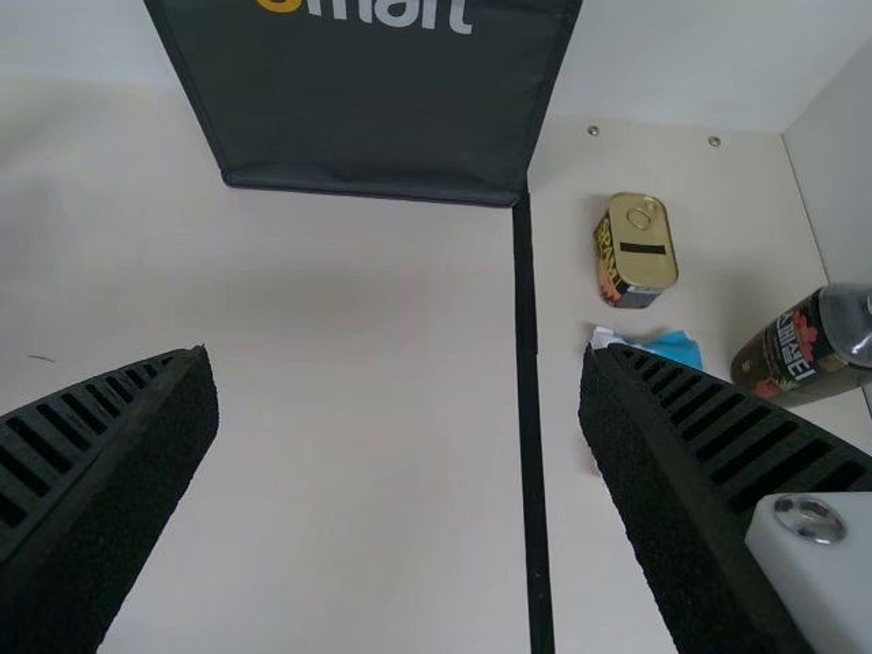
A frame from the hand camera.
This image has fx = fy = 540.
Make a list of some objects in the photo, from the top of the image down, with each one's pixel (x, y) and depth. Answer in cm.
- black fabric bag: [425, 100]; 42.7 cm
- yellow tin can: [634, 245]; 47.3 cm
- dark glass bottle: [820, 346]; 37.3 cm
- blue plastic package: [677, 346]; 45.3 cm

